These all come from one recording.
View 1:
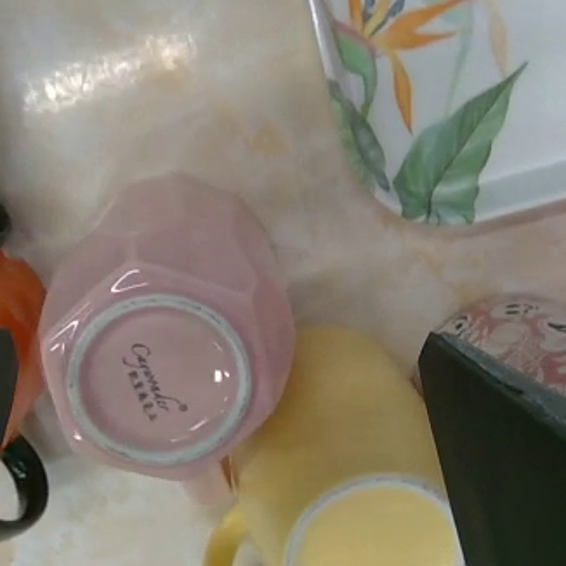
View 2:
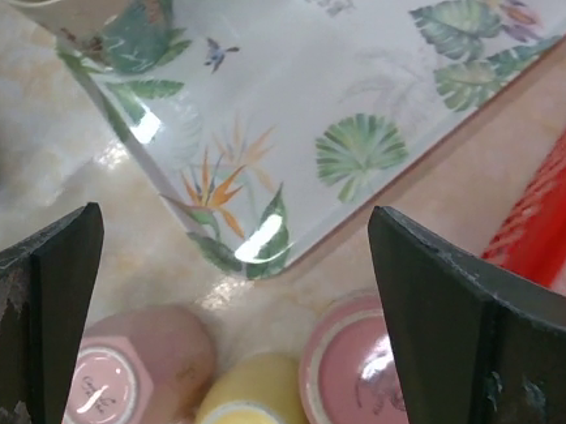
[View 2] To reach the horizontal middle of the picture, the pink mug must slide right.
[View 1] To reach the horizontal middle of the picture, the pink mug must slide right.
